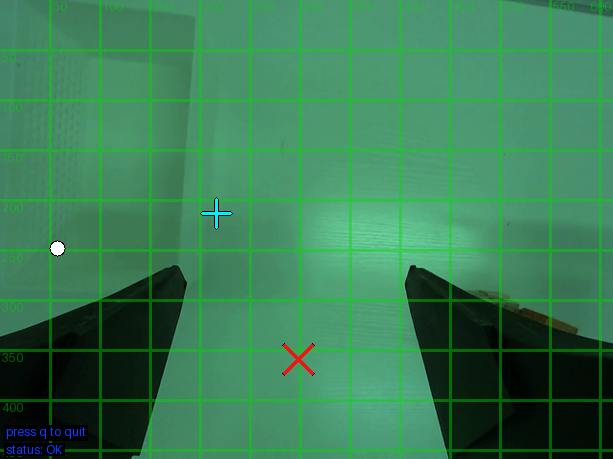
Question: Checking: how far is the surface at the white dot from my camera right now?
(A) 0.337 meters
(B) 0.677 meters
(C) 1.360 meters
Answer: (A) 0.337 meters

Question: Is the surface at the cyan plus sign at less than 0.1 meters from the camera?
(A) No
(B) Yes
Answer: (A) No

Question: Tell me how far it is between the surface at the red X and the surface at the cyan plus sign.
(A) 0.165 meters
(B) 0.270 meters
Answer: (A) 0.165 meters

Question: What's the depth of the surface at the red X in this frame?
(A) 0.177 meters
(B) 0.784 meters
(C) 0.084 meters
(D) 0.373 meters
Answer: (D) 0.373 meters

